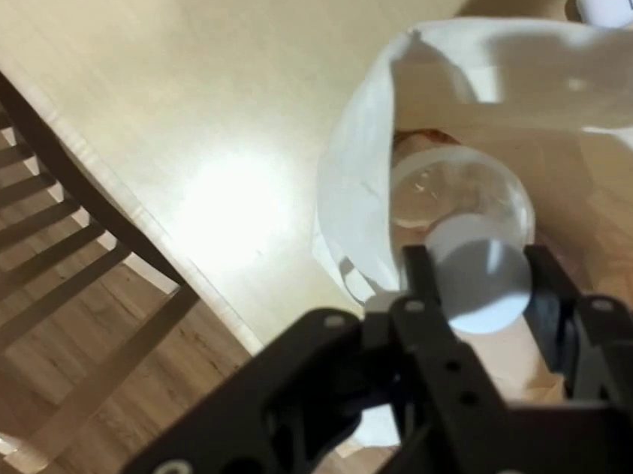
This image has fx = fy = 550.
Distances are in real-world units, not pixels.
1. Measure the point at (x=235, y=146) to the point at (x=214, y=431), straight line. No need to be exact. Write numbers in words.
eighteen inches
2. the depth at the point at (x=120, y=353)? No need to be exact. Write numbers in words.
twenty-seven inches
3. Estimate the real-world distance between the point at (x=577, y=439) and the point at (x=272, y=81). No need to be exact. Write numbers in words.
eighteen inches
